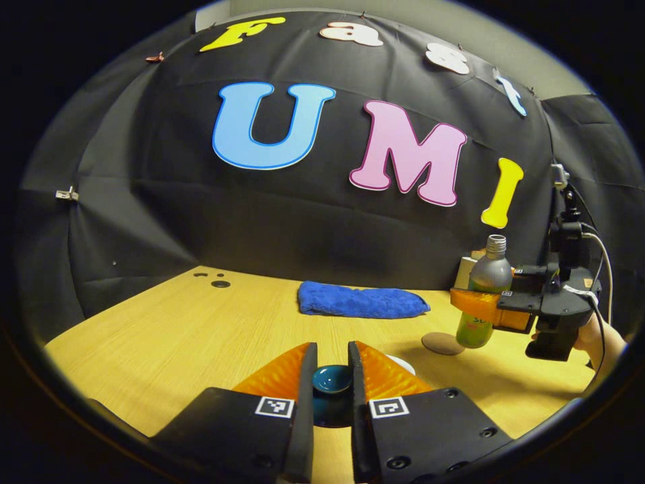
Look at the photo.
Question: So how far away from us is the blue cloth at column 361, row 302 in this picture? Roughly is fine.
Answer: About 49 cm.

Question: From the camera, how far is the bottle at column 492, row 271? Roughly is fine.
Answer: About 22 cm.

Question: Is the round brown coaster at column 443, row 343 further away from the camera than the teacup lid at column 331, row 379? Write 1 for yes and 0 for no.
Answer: 1

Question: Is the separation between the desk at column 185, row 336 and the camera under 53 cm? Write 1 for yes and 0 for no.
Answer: 1

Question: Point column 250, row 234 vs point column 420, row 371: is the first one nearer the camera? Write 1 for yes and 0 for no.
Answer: 0

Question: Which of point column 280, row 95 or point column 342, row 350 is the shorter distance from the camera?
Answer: Point column 342, row 350.

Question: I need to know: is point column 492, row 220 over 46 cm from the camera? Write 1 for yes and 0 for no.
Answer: 1

